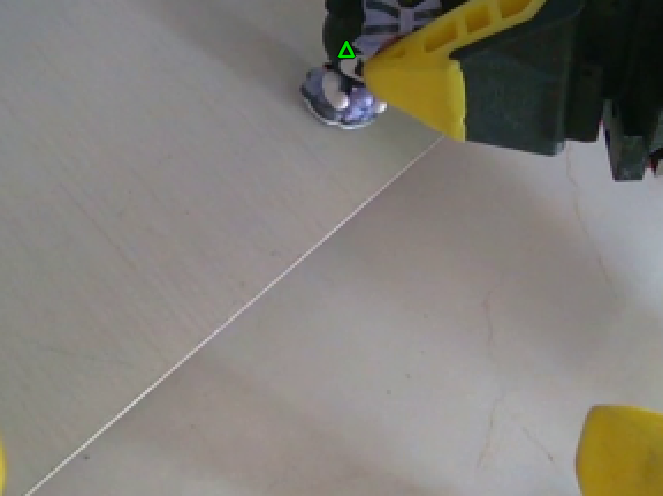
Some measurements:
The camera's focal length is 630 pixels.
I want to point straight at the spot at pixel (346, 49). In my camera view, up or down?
up
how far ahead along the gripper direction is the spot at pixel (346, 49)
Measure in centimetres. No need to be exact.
15 cm
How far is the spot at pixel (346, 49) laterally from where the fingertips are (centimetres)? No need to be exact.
right: 2 cm
